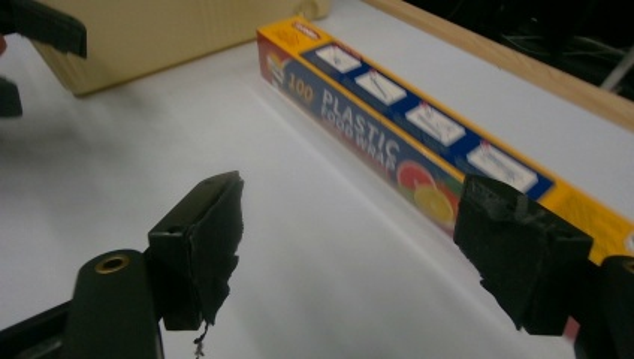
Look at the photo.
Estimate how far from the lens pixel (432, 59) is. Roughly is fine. about 38 cm
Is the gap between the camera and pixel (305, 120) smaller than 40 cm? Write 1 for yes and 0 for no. 1
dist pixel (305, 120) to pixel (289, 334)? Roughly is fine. about 19 cm
